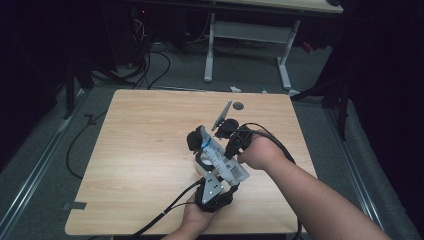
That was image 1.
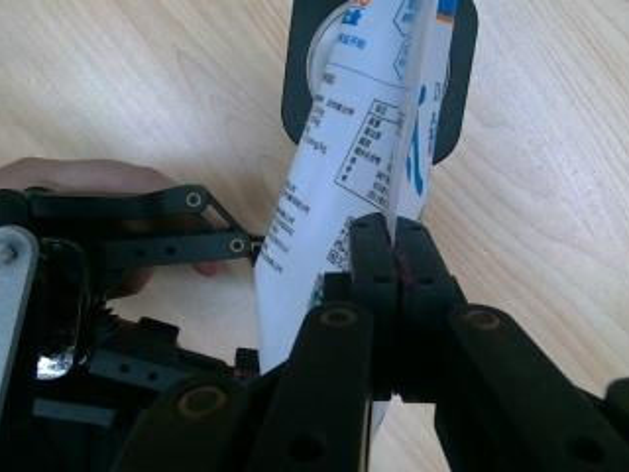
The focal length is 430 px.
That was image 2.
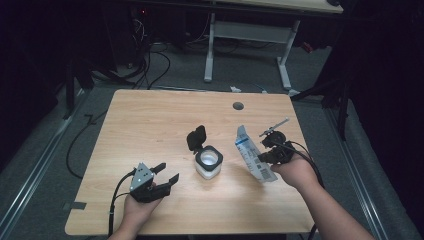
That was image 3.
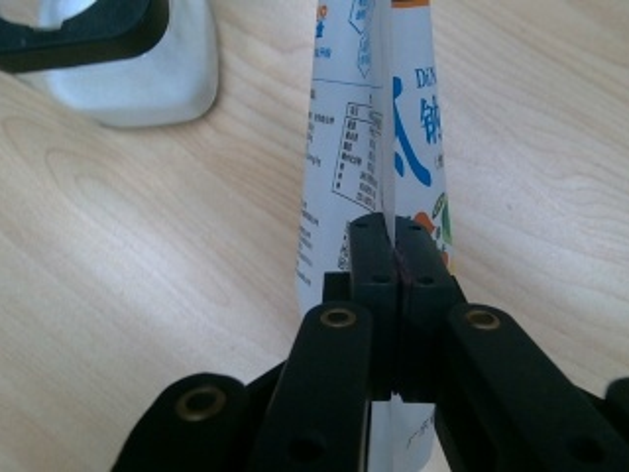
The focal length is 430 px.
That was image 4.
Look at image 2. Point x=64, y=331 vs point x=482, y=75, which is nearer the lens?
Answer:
point x=64, y=331
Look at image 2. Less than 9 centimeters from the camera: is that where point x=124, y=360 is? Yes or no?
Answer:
no
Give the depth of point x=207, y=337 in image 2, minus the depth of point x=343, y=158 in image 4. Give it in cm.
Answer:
16.3 centimeters
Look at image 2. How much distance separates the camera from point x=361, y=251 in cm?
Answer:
9.1 centimeters
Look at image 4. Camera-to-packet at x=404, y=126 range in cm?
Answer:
9.9 centimeters
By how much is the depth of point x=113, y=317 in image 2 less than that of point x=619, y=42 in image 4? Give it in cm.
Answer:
3.6 centimeters
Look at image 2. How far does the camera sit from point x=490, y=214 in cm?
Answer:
25.2 centimeters
